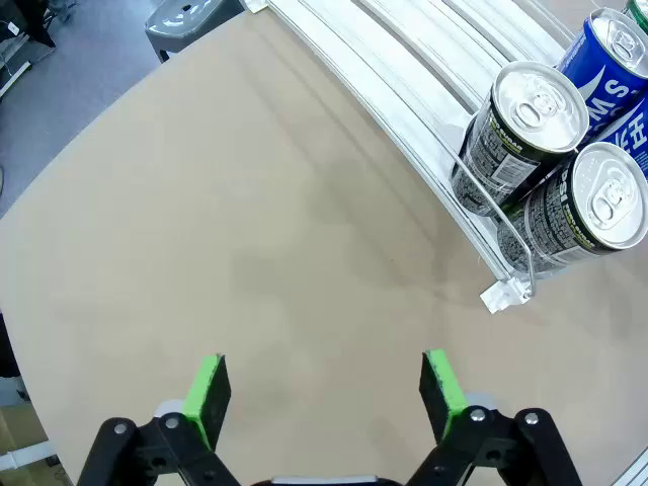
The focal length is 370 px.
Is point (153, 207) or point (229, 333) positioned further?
point (153, 207)

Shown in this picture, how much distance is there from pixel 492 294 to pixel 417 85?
17.8cm

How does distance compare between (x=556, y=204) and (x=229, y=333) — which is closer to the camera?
(x=556, y=204)

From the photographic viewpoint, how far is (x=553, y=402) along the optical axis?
0.744 feet

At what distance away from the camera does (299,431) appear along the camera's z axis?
0.25 meters

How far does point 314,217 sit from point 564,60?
208 mm

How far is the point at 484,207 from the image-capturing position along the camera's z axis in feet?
0.74

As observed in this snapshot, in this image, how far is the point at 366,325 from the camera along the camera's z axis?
0.26 meters

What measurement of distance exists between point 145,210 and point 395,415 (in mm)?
265

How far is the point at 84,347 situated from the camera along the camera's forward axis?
10.92 inches

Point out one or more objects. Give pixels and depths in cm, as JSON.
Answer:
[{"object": "black tops", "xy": [521, 133], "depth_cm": 14.1}, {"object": "bare rails", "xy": [405, 61], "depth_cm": 28.5}]

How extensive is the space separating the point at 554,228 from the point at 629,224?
4.1cm

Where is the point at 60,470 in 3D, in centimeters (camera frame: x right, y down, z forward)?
(-101.3, 85.9, 92.7)

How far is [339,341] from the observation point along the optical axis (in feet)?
0.84

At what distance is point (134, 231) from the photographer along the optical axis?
292 mm

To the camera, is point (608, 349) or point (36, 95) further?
point (36, 95)

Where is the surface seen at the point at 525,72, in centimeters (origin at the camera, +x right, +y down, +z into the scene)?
(9.8, -8.5, 14.6)

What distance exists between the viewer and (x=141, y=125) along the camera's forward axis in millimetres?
313
